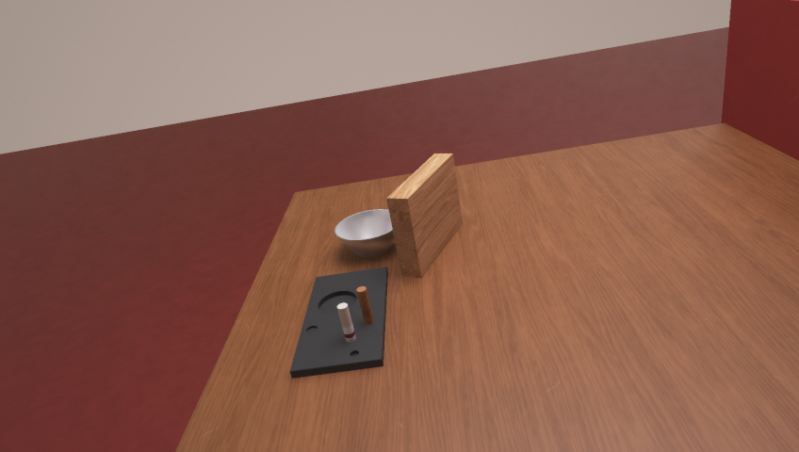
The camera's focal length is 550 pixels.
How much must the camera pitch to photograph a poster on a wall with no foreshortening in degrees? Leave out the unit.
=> 25
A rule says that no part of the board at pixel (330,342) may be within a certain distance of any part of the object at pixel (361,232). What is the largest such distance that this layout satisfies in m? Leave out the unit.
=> 0.04
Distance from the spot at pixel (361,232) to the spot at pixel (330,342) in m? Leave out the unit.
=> 0.27
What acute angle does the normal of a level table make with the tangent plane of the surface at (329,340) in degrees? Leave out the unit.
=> 90
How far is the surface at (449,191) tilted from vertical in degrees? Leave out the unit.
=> 0
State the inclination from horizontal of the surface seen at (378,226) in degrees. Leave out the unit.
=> 59
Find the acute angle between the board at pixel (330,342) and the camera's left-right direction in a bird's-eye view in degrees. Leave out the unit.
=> 90
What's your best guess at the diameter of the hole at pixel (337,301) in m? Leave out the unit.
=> 0.05
